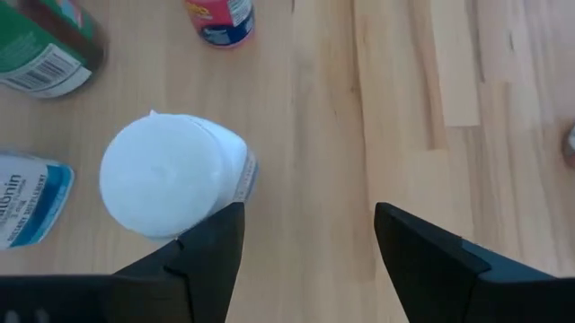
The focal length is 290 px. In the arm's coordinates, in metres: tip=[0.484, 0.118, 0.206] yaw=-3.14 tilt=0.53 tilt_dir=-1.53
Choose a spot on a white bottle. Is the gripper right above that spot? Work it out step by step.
White bottle: at (178, 169)
Going straight down, the gripper lands at: (299, 213)
Offset right in the picture ~ -0.042 m
Offset up in the picture ~ 0.012 m
Picture right, in the arm's axes = (cos(yaw), sin(yaw)) = (cos(-3.14), sin(-3.14)) = (-1.000, -0.002)
Picture up, in the arm's axes = (-sin(yaw), cos(yaw)) = (0.002, -1.000)
Move = offset right * picture right + offset up * picture up = -0.042 * (-1.000, -0.002) + 0.012 * (0.002, -1.000) = (0.042, -0.012) m
Goal = tip + move = (0.484, 0.118) + (0.042, -0.012) = (0.526, 0.106) m
Distance to move = sqrt(0.042**2 + (-0.012)**2) = 0.044 m
Lined up (within 0.02 m)? 0.044 >= 0.02, so no
